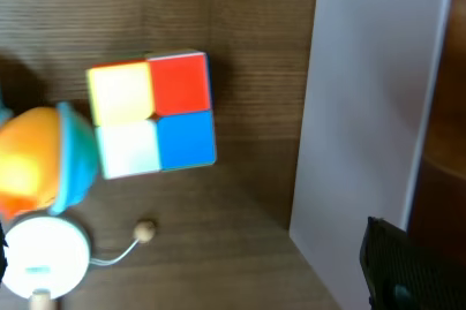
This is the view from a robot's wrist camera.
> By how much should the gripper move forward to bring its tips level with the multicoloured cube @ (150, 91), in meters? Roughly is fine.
Roughly 0.08 meters.
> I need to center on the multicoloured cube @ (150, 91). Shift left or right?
Left.
